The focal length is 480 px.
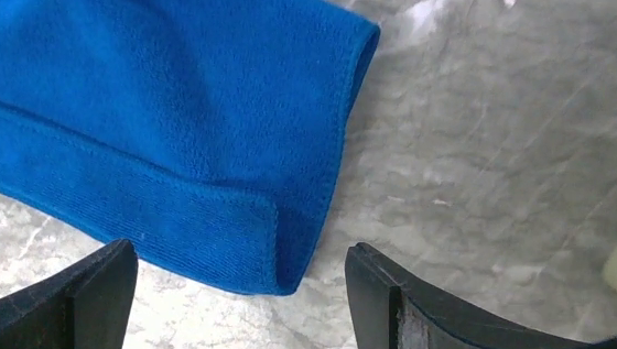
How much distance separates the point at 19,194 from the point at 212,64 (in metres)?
0.115

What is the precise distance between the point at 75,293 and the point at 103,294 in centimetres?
1.7

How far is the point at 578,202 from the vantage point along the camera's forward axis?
0.598 ft

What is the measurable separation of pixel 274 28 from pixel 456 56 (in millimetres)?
70

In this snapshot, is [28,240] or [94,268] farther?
[28,240]

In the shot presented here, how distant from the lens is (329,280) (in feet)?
0.653

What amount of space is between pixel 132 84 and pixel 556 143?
0.166 m

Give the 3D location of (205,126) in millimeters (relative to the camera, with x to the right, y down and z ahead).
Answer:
(-43, -20, 194)

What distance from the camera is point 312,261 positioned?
7.88 inches

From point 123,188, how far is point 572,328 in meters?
0.185

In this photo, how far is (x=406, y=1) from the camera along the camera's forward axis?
19.1 cm

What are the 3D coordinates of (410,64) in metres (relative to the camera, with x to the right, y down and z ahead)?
(0.039, -0.042, 0.191)

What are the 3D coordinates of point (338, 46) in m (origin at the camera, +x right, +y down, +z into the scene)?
(0.011, -0.049, 0.187)

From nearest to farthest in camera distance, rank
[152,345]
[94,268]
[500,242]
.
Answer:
[94,268], [500,242], [152,345]

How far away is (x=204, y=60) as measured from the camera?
197mm

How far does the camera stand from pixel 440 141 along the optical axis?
7.49 inches

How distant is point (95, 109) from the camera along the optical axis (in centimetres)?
20.4

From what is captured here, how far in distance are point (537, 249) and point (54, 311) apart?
0.166m

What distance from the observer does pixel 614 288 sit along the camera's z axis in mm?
173

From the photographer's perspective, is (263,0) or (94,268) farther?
(263,0)

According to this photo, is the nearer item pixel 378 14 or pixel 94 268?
pixel 94 268

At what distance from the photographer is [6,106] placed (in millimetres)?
213

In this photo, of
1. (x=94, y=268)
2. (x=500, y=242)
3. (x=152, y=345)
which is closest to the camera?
(x=94, y=268)
